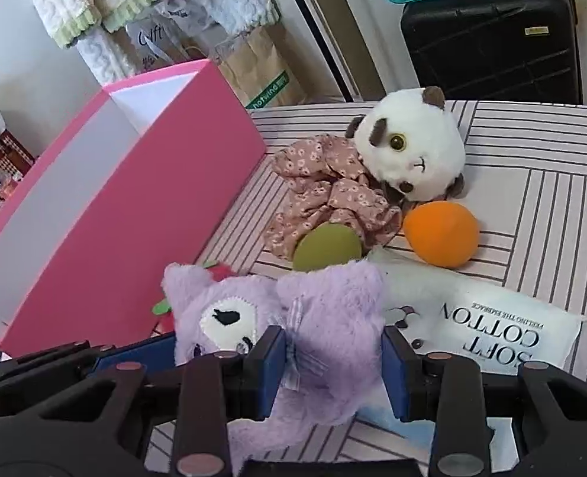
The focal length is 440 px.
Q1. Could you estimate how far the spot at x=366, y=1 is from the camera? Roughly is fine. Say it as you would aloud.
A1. One thousand eighteen millimetres

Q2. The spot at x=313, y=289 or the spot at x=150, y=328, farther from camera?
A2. The spot at x=150, y=328

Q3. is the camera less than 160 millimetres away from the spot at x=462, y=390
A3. Yep

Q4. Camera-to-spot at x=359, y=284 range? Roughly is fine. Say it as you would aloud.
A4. One hundred forty-nine millimetres

